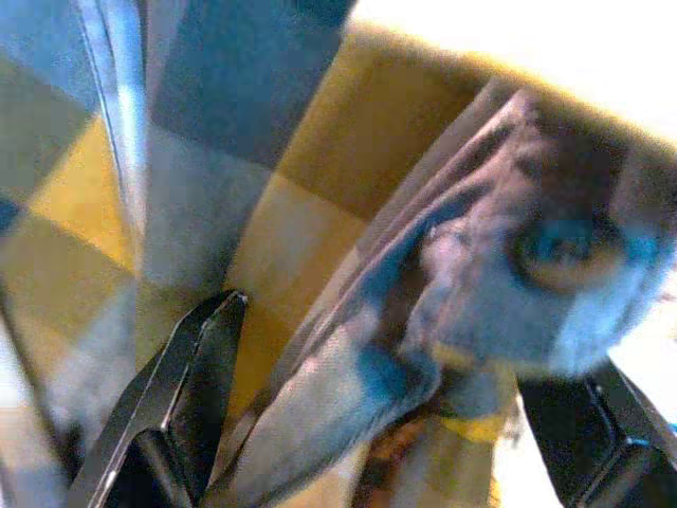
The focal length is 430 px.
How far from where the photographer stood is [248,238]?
99 millimetres

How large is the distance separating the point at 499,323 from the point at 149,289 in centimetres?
7.6

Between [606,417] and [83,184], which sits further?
[83,184]

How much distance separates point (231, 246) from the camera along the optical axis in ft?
0.325

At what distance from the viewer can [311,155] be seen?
92 mm

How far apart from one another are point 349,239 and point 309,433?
0.133ft

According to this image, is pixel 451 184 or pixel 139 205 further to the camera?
pixel 139 205

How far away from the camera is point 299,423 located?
0.251 ft

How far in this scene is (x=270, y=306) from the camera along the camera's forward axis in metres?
0.100

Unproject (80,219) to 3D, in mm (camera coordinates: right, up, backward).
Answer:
(-60, 7, -97)

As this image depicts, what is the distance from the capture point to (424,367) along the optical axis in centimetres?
7.2

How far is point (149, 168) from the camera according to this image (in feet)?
0.306

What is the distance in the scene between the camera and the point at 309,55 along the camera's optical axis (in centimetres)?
8.3

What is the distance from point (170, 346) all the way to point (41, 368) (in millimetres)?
42

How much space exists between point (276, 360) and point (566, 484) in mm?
60

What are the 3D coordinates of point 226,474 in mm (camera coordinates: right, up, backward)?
(-22, -43, -81)

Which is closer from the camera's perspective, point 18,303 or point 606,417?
point 606,417

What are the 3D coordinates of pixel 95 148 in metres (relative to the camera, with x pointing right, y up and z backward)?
(-0.055, 0.023, -0.094)

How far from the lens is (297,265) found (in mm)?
98

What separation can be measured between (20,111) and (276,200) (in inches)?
2.25

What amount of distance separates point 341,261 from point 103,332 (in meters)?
0.059
